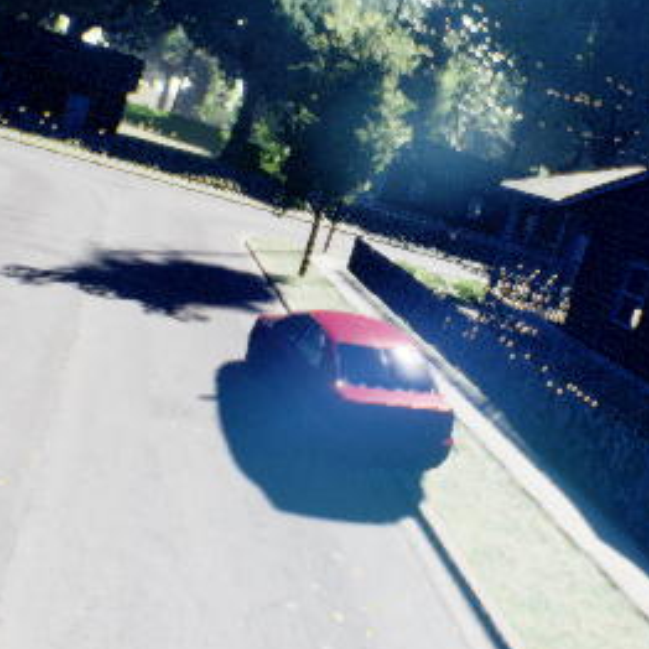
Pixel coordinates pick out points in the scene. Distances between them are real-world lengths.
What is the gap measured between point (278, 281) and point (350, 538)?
13338mm

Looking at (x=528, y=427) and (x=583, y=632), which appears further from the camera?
(x=528, y=427)

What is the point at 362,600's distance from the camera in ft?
25.8

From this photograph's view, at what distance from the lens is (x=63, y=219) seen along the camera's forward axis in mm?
21862

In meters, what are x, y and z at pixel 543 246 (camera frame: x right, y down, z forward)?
(17.76, -6.42, 61.82)

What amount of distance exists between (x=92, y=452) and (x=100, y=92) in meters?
46.3

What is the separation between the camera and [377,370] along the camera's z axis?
10.6 metres

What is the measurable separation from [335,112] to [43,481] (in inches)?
605

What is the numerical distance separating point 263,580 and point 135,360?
225 inches

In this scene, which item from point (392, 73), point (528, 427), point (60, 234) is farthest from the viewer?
point (392, 73)

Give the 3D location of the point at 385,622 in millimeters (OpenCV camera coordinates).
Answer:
(603, 2713, 7591)

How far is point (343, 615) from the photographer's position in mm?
7523

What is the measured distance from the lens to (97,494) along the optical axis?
842 centimetres

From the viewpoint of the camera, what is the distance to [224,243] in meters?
25.8

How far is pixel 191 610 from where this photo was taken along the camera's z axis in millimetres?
7001

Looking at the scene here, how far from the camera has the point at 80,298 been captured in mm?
15020

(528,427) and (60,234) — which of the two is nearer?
(528,427)

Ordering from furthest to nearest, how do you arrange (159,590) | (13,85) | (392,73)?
(13,85) > (392,73) > (159,590)

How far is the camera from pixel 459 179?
57.4 metres

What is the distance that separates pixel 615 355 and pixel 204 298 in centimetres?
980

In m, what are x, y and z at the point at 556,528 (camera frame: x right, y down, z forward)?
(3.11, 2.66, 10.52)

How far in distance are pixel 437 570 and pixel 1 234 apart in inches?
524

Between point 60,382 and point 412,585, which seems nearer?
point 412,585
